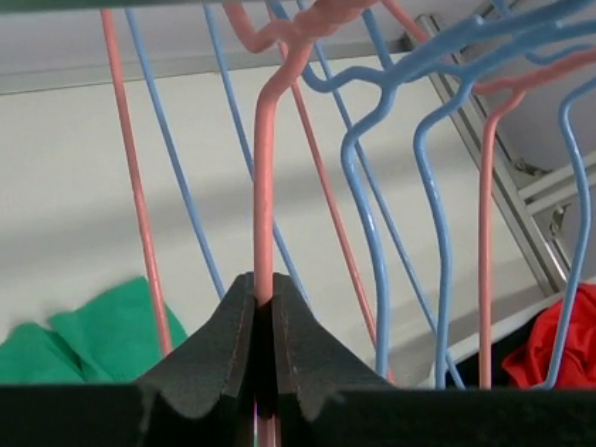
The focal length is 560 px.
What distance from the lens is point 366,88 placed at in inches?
30.47

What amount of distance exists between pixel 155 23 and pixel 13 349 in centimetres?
36.2

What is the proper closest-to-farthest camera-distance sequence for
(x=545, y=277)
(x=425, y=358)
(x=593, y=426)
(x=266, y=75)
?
(x=593, y=426)
(x=425, y=358)
(x=266, y=75)
(x=545, y=277)

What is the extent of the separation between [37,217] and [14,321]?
10.1 centimetres

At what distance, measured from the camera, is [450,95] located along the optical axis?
32.27 inches

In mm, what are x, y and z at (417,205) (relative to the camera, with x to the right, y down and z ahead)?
(156, -24, 735)

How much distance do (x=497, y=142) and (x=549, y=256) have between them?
0.170 metres

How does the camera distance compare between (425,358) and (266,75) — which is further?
(266,75)

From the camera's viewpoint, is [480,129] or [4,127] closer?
[4,127]

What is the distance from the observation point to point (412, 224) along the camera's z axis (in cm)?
71.9

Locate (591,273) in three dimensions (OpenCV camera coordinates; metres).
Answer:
(0.429, 0.073, 0.831)

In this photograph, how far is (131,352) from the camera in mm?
492

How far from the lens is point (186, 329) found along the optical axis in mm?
545

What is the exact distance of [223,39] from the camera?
2.200 ft

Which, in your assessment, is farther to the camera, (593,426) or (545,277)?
(545,277)

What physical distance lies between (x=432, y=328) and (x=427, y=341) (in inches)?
0.64

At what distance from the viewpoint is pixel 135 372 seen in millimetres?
486

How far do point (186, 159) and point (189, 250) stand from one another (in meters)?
0.107

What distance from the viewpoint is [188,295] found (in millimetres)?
558

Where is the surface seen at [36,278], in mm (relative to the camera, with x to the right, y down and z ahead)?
(-242, 51, 502)

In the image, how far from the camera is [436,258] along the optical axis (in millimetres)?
717

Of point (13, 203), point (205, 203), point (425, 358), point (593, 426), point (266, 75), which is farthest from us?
point (266, 75)
